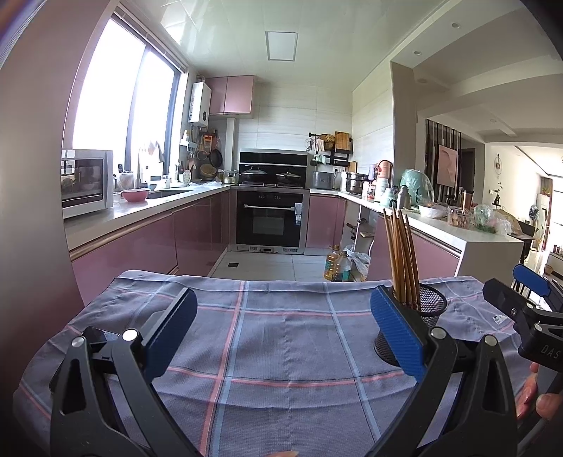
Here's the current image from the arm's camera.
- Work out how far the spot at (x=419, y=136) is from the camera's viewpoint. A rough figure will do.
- 2.8 m
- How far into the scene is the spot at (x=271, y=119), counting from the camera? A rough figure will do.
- 2.7 m
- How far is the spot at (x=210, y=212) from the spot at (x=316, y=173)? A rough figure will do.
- 1.4 m
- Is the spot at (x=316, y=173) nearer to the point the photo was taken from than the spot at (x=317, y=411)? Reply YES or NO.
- NO
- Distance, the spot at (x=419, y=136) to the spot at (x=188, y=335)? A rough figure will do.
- 3.9 m
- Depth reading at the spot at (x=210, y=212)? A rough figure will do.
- 1.8 m
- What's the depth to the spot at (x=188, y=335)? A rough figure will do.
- 0.3 m
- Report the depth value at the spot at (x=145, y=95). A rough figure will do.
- 1.4 m
